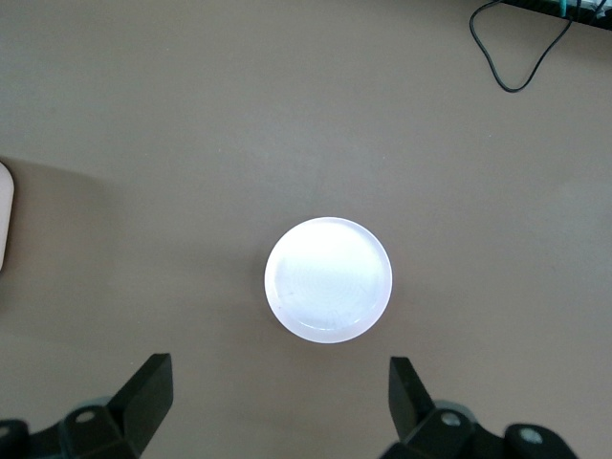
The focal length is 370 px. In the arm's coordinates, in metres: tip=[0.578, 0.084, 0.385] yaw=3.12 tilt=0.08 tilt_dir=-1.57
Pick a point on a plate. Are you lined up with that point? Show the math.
Plate: at (328, 279)
Spot straight below the gripper: (299, 261)
Error right in the picture ≈ 0.042 m
Error up in the picture ≈ -0.027 m
Picture right, in the arm's axes = (cos(yaw), sin(yaw)) = (cos(3.12), sin(3.12)) = (-1.000, 0.022)
Picture up, in the arm's axes = (-sin(yaw), cos(yaw)) = (-0.022, -1.000)
Move = error right × picture right + error up × picture up = 0.042 × (-1.000, 0.022) + (-0.027) × (-0.022, -1.000) = (-0.041, 0.028) m
New position = tip + move = (0.578, 0.084) + (-0.041, 0.028) = (0.537, 0.112) m
Distance to move = √((-0.041)² + 0.028²) = 0.050 m
Lined up (within 0.02 m)? 0.050 ≥ 0.02, so no
